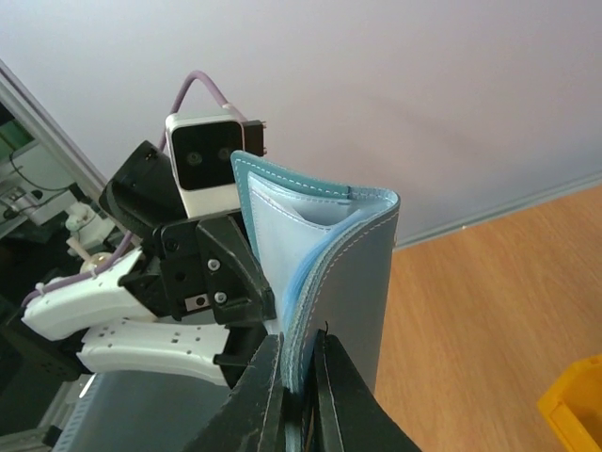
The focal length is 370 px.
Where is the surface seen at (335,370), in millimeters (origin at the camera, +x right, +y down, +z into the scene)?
(7, 29, 73)

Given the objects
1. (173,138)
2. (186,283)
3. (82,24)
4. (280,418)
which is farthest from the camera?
(82,24)

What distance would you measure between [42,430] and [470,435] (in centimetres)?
71.8

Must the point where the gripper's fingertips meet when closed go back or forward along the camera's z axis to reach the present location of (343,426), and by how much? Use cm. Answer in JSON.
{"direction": "back", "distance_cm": 3.9}

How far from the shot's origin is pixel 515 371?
421 mm

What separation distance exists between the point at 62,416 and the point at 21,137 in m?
0.547

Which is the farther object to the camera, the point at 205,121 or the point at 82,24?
the point at 82,24

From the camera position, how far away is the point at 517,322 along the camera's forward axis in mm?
461

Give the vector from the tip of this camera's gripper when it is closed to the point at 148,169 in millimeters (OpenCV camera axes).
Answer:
(-115, -75, 186)

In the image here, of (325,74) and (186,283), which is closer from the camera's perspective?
(186,283)

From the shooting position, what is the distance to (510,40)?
52.2 cm

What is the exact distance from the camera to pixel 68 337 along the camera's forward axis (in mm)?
448

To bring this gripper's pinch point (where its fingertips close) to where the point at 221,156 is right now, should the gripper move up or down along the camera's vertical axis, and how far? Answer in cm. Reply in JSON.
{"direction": "up", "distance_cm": 7.4}

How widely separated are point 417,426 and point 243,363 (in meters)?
0.215

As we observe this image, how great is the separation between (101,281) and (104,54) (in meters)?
0.364

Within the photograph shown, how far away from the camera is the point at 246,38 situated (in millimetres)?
530

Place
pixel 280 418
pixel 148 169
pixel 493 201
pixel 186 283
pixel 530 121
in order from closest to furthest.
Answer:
1. pixel 280 418
2. pixel 186 283
3. pixel 148 169
4. pixel 530 121
5. pixel 493 201

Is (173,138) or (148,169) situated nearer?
(173,138)

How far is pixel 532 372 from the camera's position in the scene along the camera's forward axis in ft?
1.352

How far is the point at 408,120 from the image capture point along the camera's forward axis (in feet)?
1.956

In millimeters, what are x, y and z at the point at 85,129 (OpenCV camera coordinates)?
(-362, -159, 622)

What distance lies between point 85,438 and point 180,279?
0.600 m

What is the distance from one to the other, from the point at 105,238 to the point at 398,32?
1.154m

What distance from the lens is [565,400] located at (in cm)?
34.7

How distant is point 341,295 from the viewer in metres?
0.100

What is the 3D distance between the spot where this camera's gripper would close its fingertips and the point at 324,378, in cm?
2.6

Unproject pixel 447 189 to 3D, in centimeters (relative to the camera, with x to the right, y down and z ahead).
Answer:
(27.1, -6.1, 67.1)
